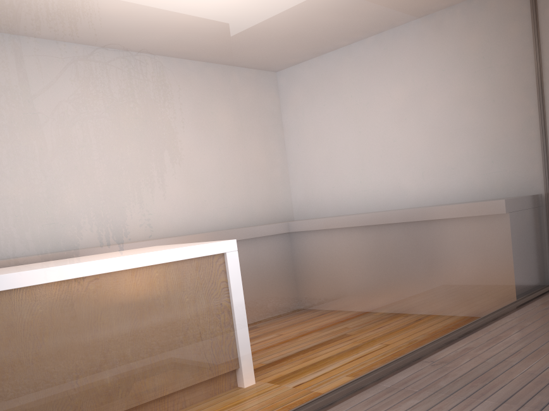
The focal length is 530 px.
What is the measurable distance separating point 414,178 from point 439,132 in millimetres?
378

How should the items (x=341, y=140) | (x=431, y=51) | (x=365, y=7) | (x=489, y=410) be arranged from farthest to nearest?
(x=431, y=51) > (x=365, y=7) > (x=341, y=140) > (x=489, y=410)

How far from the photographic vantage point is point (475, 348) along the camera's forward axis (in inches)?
104

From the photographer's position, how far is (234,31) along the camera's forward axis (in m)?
2.18

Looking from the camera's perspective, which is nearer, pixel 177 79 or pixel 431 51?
pixel 177 79

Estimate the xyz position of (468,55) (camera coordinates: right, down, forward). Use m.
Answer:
(1.17, -0.95, 3.23)

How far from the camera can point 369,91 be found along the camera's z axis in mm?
2627

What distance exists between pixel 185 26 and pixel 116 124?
0.45 metres

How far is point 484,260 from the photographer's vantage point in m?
3.19

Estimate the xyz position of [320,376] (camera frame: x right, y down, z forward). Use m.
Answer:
(0.20, 0.74, 2.28)

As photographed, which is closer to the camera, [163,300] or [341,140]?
[163,300]

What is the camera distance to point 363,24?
2640 mm

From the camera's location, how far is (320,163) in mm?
2395

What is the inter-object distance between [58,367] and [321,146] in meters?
1.28

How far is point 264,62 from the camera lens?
2.25 m

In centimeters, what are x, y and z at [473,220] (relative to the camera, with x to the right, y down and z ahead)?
(121, 8, 314)

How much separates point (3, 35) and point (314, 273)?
1.29 metres

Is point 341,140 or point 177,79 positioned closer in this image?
point 177,79

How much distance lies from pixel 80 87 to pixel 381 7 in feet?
5.10

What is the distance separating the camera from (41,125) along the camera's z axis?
1.76 meters

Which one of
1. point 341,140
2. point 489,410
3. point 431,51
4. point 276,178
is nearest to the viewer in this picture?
point 489,410

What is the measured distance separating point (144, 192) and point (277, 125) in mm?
617

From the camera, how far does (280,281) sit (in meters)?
2.21
